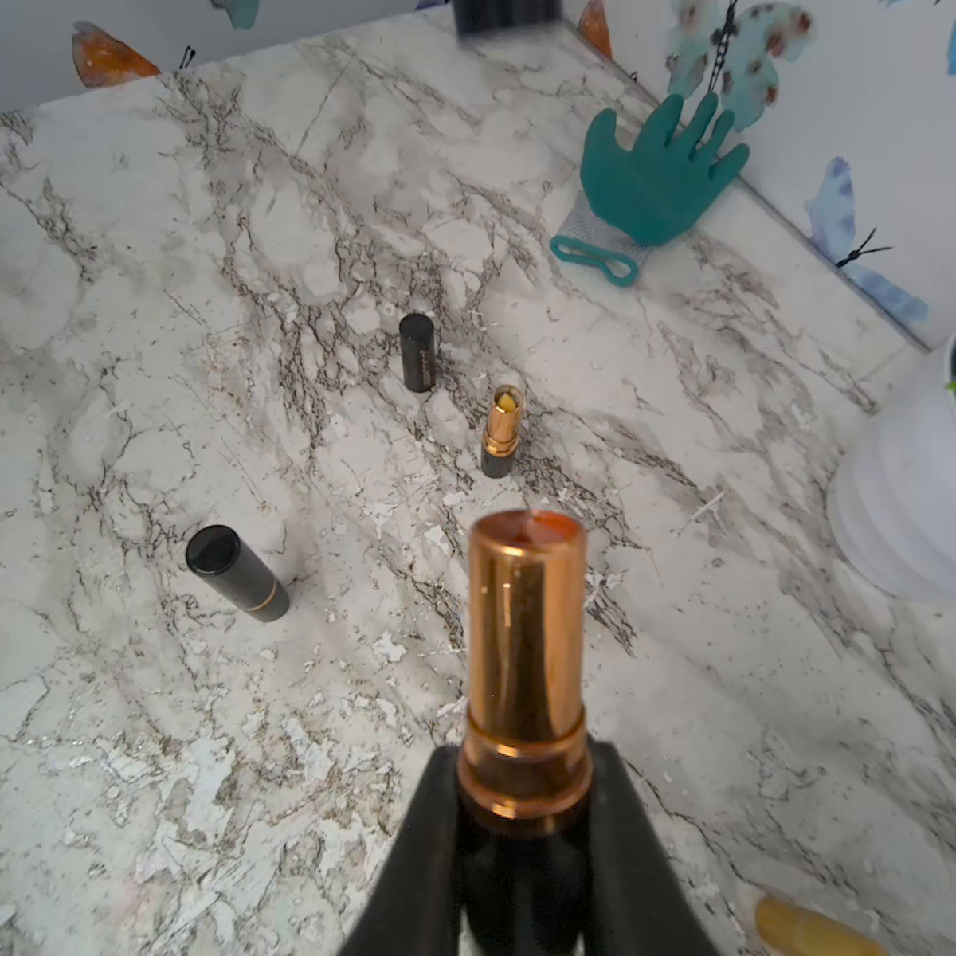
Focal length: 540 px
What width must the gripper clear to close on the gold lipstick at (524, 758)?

roughly 0.6in

